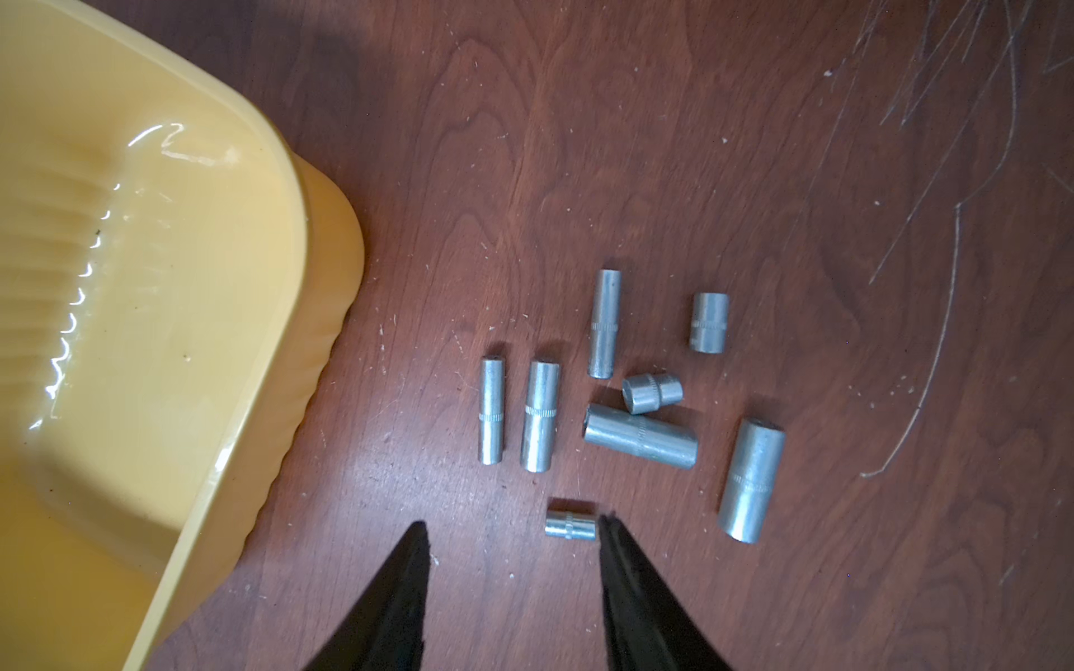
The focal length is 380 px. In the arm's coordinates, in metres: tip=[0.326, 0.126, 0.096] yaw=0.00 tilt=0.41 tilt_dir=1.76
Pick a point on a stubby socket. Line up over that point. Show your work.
Stubby socket: pixel (570, 526)
Going straight down, the gripper lands at: (538, 442)
Offset right in the image ≈ 0.015 m
Offset up in the image ≈ -0.036 m
Image right, in the arm's axes = (cos(yaw), sin(yaw)) = (cos(0.00), sin(0.00)) = (1.000, 0.000)
Image up, in the arm's axes = (-sin(yaw), cos(yaw)) = (0.000, 1.000)
Move = offset right * image right + offset up * image up = 0.015 * (1.000, 0.000) + (-0.036) * (0.000, 1.000) = (0.015, -0.036) m
New position = tip + move = (0.326, 0.126) + (0.015, -0.036) = (0.341, 0.090) m
Length of the move = sqrt(0.015^2 + (-0.036)^2) = 0.039 m
Lined up before the move (within 0.02 m)? 0.039 >= 0.02, so no
